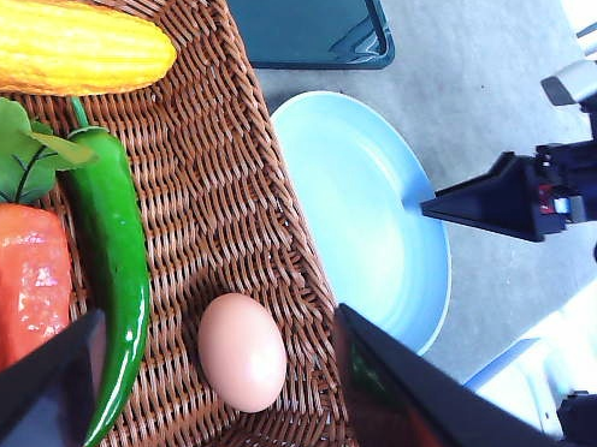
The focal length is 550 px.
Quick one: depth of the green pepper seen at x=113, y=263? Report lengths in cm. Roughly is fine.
26
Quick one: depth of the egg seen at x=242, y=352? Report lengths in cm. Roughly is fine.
27
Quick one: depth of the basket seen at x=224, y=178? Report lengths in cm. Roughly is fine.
32
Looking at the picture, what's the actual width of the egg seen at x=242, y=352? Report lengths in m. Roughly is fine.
0.05
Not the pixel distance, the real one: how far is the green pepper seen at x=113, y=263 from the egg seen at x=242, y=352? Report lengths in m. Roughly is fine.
0.08
